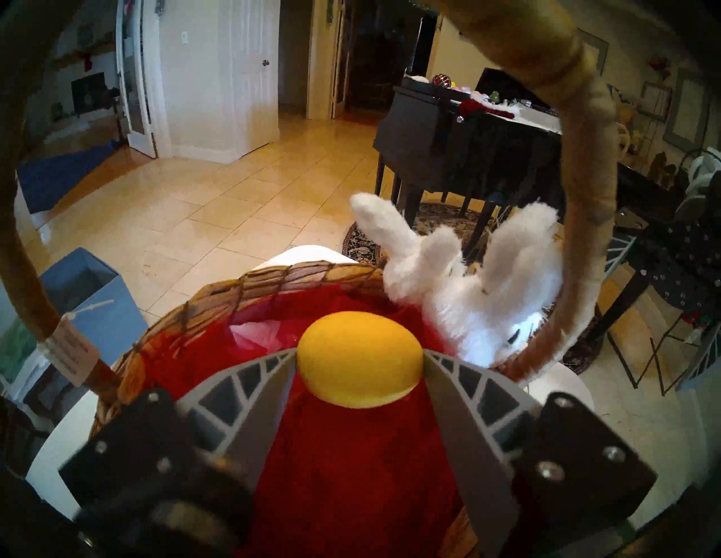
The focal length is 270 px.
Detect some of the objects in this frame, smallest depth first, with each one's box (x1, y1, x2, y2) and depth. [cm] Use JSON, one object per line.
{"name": "white plush bunny", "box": [351, 194, 562, 367], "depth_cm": 12.8}
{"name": "red fabric", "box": [459, 99, 515, 119], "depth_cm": 78.8}
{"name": "patterned round rug", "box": [561, 316, 605, 375], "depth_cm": 129.7}
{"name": "patterned round rug", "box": [342, 203, 479, 267], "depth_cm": 172.4}
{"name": "white door", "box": [231, 0, 280, 156], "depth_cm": 227.8}
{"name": "white door", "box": [331, 0, 353, 118], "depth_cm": 368.6}

